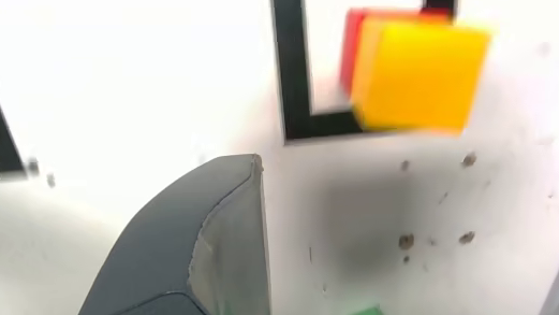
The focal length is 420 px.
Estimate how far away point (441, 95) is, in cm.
15.9
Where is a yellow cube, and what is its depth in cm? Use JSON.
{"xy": [417, 70], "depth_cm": 15.6}
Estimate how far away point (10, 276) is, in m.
0.313
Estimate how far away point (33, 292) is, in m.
0.318
